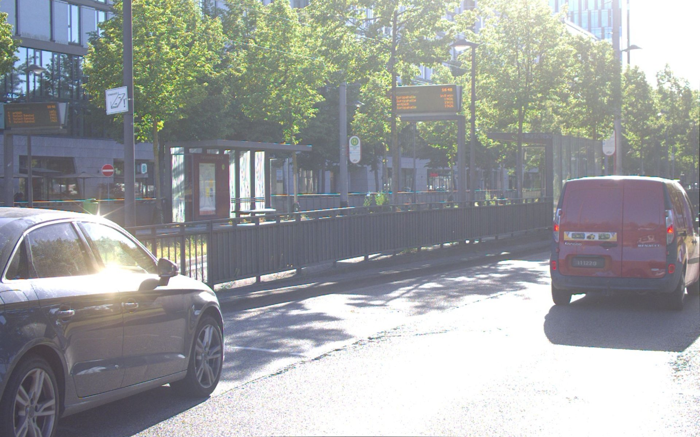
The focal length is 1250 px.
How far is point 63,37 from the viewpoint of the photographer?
7493 centimetres

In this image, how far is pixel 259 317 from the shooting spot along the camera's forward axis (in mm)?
15051

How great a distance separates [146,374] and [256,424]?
2.62 ft

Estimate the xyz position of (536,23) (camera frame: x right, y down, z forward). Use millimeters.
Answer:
(5060, -5068, 33468)

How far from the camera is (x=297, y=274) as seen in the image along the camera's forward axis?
1926 cm

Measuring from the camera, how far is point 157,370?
820 cm

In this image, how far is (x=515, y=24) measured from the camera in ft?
110

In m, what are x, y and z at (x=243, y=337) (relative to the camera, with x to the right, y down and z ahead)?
(-1.08, 1.28, 13.00)

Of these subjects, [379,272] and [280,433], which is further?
[379,272]

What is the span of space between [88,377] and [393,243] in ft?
50.8

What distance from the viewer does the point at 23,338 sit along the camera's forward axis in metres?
6.50

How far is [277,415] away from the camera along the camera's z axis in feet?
28.7

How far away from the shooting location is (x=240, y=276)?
1714 cm

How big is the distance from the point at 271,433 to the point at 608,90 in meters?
35.2

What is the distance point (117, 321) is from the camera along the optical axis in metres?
7.64

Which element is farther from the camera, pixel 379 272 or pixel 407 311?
pixel 379 272

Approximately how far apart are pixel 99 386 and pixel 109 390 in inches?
7.4

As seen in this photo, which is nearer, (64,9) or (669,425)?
(669,425)

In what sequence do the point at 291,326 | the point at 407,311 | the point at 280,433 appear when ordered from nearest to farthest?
1. the point at 280,433
2. the point at 291,326
3. the point at 407,311

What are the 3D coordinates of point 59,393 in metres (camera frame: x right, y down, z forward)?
(-1.60, 0.99, 6.92)

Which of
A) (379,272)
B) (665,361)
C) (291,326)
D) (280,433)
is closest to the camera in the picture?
(280,433)

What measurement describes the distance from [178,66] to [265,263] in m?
20.4

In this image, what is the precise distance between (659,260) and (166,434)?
9.38 metres
